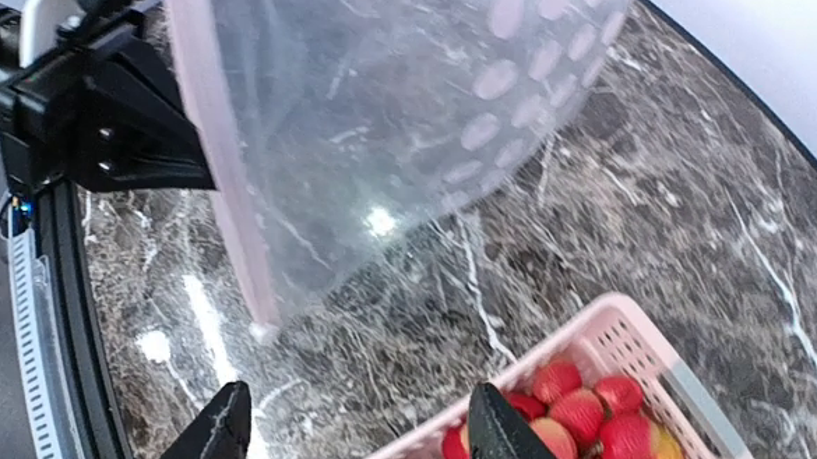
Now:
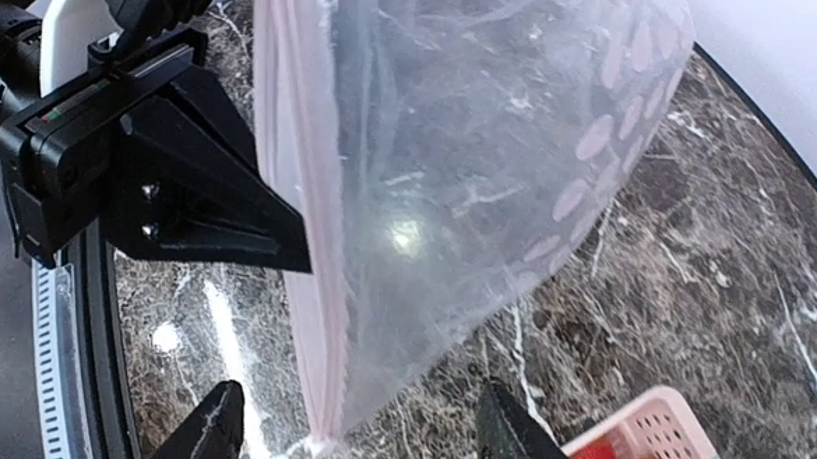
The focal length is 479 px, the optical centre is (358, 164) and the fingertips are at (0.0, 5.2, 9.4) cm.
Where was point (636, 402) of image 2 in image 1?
[588, 310]
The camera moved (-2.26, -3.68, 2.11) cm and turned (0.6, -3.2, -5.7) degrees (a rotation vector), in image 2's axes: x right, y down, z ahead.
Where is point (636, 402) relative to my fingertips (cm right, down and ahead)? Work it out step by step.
Match in image 1: (588, 310)
Lens distortion: too large to triangulate
Depth by eye ≈ 23.0 cm
Right of the camera ≈ 16.7 cm
Down from the camera ≈ 14.3 cm
Offset = (right, down, depth) - fingertips = (16.7, 14.3, 23.0) - (0.0, 5.2, 9.4) = (16.7, 9.1, 13.6) cm
Would closing now pinch that exact spot? no
